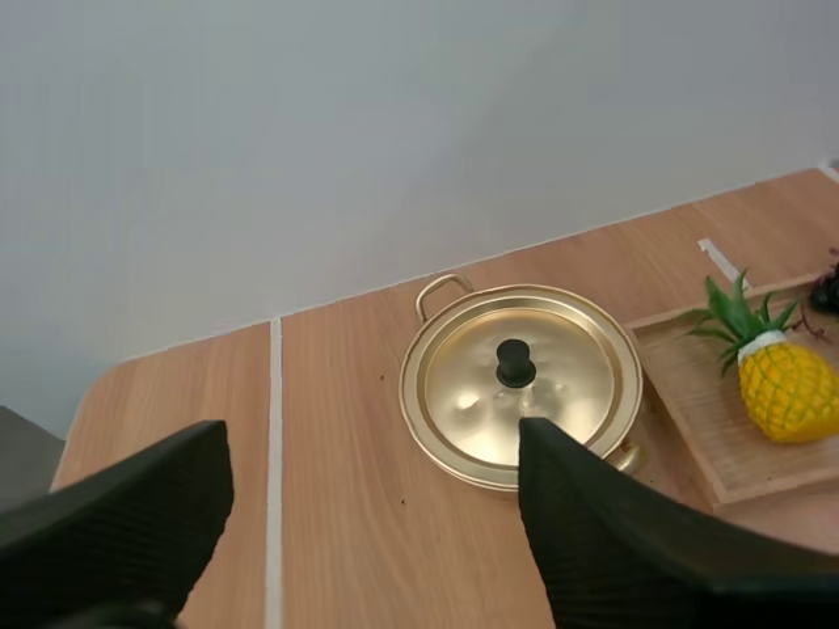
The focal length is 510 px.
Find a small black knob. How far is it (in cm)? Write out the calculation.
Location: (517, 370)
Opposite edges: (516, 340), (516, 387)
Apparent size = 387 − 340 = 47 px
Physical size ≈ 3.3 cm
Distance from the camera = focal length × physical size / apparent size = 510 × 3.3 / 47 = 35.8 cm
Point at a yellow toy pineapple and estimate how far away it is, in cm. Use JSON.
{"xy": [788, 383], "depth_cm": 33.2}
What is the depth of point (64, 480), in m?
0.48
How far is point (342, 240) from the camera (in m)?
0.51
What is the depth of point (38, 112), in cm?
37.1
